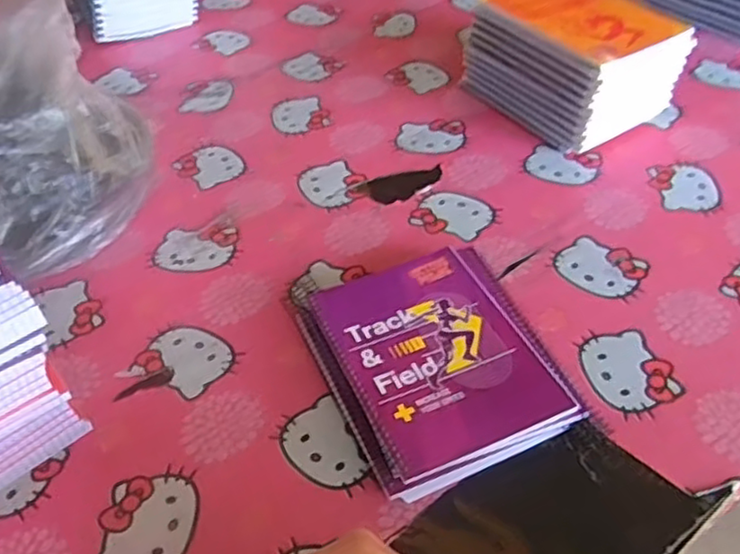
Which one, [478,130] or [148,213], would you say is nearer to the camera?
[148,213]

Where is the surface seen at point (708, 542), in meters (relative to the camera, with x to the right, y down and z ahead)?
(0.692, 0.546, 1.383)

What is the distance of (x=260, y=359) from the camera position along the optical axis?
59.2 centimetres

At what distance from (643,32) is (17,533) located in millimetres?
794

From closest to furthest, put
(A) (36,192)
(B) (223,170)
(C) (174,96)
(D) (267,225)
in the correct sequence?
1. (A) (36,192)
2. (D) (267,225)
3. (B) (223,170)
4. (C) (174,96)

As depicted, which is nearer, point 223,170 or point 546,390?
point 546,390

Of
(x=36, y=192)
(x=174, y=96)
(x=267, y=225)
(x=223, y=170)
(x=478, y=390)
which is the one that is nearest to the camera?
(x=478, y=390)

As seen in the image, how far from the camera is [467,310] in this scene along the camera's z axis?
23.00 inches

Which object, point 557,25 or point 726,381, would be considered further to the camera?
point 557,25

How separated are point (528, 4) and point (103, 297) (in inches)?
23.40

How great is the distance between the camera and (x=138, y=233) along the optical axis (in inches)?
28.10

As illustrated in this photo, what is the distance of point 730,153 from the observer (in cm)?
80.6

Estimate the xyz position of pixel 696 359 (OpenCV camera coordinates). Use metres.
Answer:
(0.281, 0.072, 0.587)

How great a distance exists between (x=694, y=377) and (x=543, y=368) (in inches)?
5.53

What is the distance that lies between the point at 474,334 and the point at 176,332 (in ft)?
0.888

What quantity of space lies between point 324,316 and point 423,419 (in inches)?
5.18

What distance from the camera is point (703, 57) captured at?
0.948 m

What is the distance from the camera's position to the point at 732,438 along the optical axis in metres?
0.535

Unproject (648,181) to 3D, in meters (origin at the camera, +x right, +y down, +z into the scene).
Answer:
(0.313, -0.106, 0.773)

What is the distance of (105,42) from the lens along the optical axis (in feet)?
3.393

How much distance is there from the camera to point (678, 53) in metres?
0.773

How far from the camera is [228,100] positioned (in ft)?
2.992

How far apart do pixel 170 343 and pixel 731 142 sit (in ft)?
2.224
